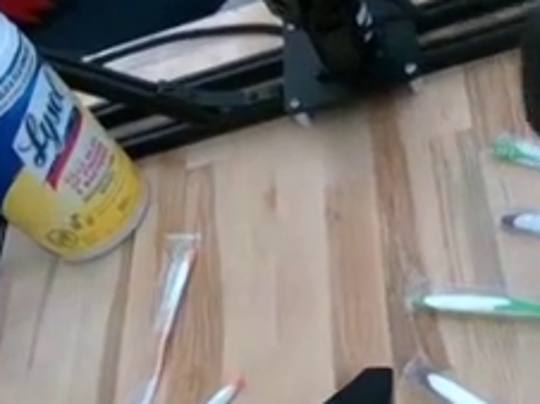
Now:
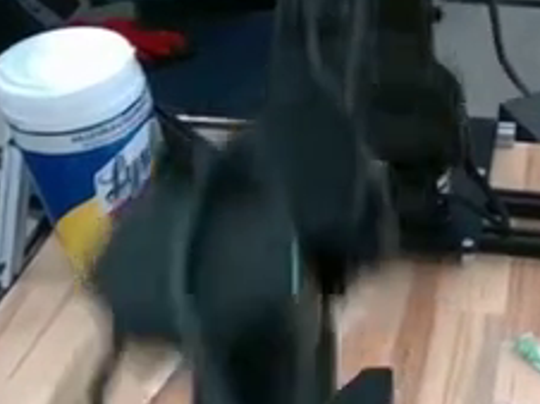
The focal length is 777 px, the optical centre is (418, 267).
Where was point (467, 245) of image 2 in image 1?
[410, 70]
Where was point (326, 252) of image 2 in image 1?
moved
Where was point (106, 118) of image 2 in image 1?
out of view
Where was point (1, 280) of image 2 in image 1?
out of view
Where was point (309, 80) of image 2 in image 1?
moved
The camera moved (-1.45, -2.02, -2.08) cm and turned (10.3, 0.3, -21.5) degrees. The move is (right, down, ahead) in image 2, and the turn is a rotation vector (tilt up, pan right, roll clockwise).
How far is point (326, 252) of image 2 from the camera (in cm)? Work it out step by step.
In image 1: it moved, so can't triangulate
Depth by eye ≈ 30.0 cm
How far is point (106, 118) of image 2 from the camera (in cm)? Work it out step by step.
In image 1: out of view, so can't triangulate
Depth by eye ≈ 58.4 cm
